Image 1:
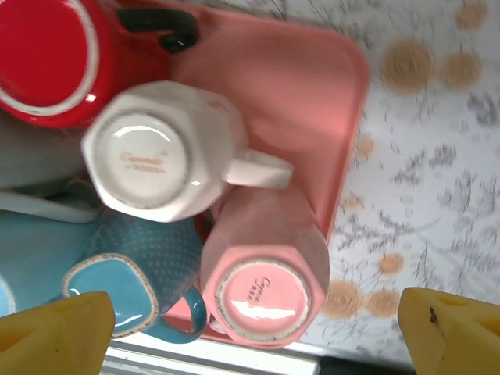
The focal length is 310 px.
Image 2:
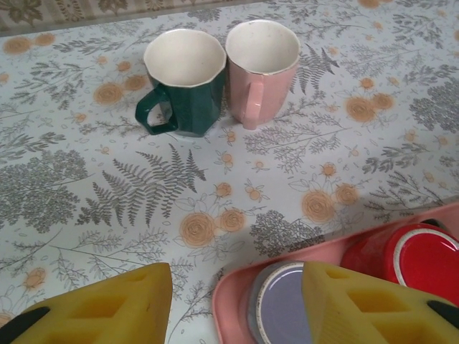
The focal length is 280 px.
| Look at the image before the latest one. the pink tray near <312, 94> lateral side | Right |
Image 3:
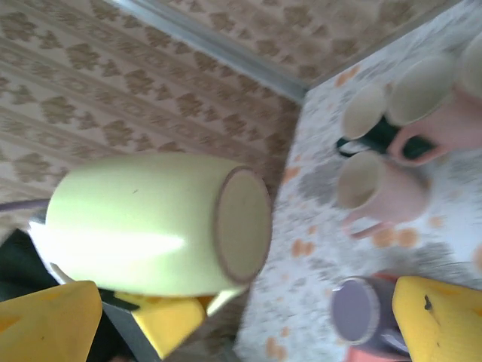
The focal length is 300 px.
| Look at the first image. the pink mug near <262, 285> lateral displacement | Right: 0.4 cm |
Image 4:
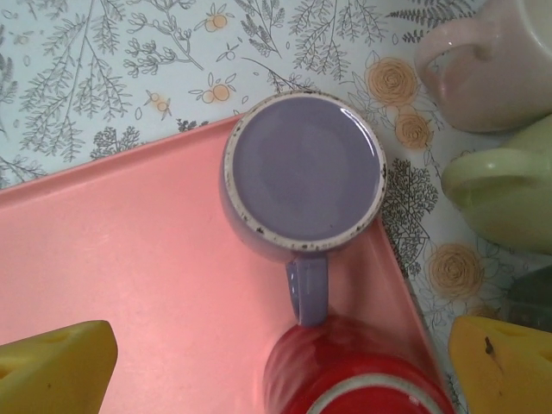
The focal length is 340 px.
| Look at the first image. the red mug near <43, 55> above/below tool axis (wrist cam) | Up: 6.8 cm |
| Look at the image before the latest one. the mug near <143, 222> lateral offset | Left: 4.4 cm |
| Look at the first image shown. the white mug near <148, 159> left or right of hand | Left |
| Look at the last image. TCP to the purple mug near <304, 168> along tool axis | 7.3 cm |
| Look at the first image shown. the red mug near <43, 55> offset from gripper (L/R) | Left: 11.1 cm |
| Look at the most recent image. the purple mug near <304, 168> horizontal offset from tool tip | Right: 1.1 cm |
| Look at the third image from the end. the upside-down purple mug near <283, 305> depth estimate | 20.9 cm |
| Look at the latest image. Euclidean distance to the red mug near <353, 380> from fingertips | 6.5 cm |
